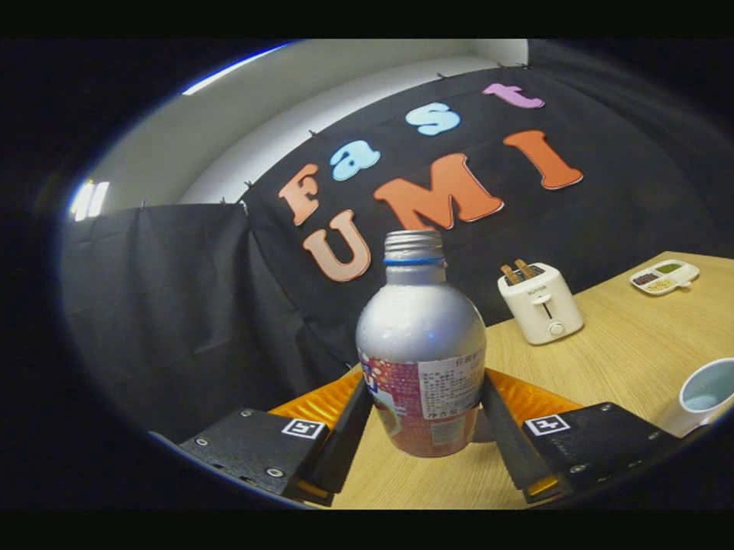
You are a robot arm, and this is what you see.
I need the actual distance from the wooden table at pixel (x=634, y=358) to the bottle at pixel (x=423, y=351), not the on-screen one. Use cm. Just the number.
Answer: 25
How far is the toaster at pixel (x=541, y=305) from where the picture was taken in cm? Just the number.
Answer: 30
closest to cam between the bottle at pixel (x=423, y=351) and the wooden table at pixel (x=634, y=358)?
Answer: bottle
From the camera, how far is the spot at pixel (x=397, y=363) in cm? Just the number.
Answer: 10
is the spot at pixel (x=335, y=291) further away than 61 cm from cam
Write 1 for yes and 0 for no.
Answer: 1
